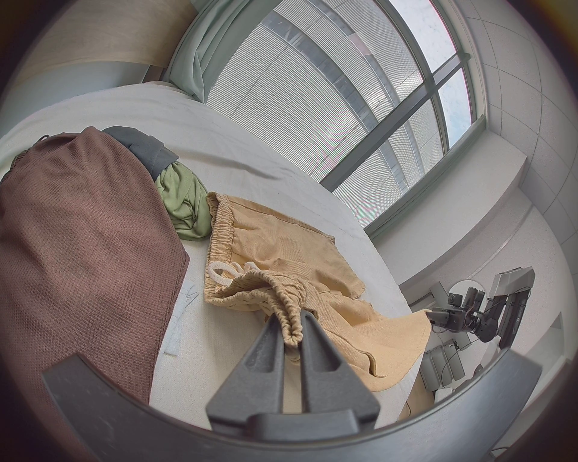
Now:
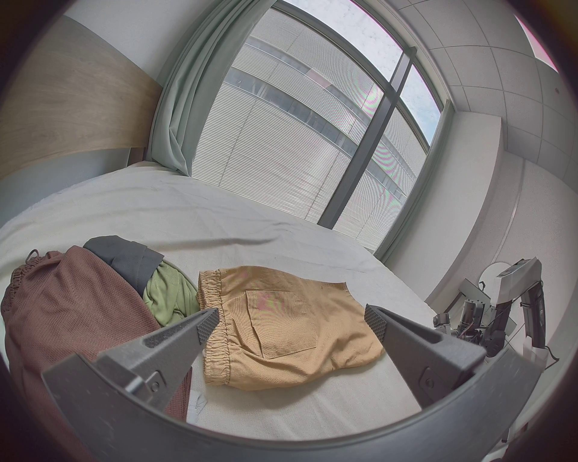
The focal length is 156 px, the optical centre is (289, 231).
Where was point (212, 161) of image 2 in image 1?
[230, 95]
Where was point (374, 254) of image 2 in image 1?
[363, 228]
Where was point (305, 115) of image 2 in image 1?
[334, 75]
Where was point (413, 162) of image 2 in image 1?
[428, 159]
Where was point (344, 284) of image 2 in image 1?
[333, 238]
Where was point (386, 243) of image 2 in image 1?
[376, 224]
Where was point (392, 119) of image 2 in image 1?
[422, 109]
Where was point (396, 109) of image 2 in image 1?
[429, 101]
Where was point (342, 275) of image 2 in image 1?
[333, 231]
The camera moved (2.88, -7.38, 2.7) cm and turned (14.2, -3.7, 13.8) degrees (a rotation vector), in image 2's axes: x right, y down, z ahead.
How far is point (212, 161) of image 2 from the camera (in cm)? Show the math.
Match in image 1: (230, 95)
Lens distortion: too large to triangulate
Depth by eye: about 95.3 cm
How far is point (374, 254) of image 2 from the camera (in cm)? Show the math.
Match in image 1: (363, 228)
Lens distortion: too large to triangulate
Depth by eye: about 188.7 cm
